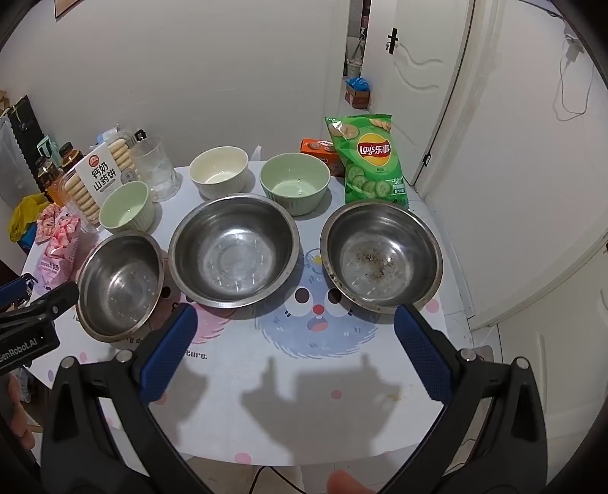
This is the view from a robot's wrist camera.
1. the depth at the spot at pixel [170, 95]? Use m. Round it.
0.79 m
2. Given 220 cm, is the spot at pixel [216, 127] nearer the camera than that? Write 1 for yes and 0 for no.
1
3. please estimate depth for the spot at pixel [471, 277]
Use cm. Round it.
98 cm
